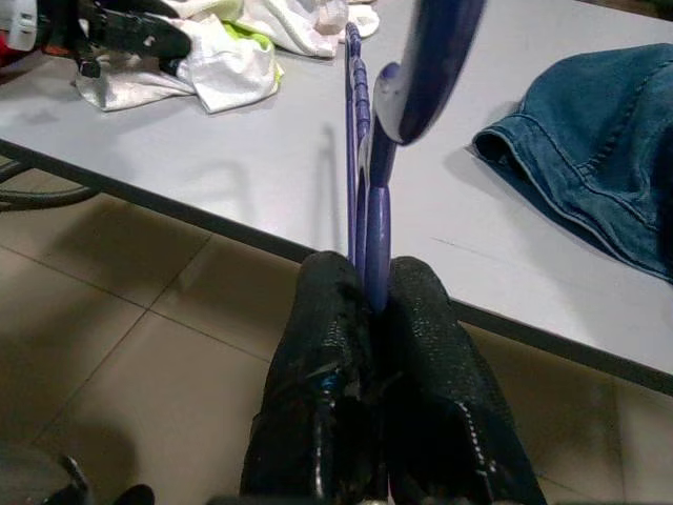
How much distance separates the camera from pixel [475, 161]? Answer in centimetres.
31.2 centimeters.
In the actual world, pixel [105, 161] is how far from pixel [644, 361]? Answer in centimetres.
32.9 centimeters.
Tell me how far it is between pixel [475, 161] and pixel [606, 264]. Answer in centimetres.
11.2 centimeters.
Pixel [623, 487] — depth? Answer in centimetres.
78.1 centimeters.
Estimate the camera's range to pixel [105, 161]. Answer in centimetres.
26.9 centimeters.
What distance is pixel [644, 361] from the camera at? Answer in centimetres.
21.1 centimeters.
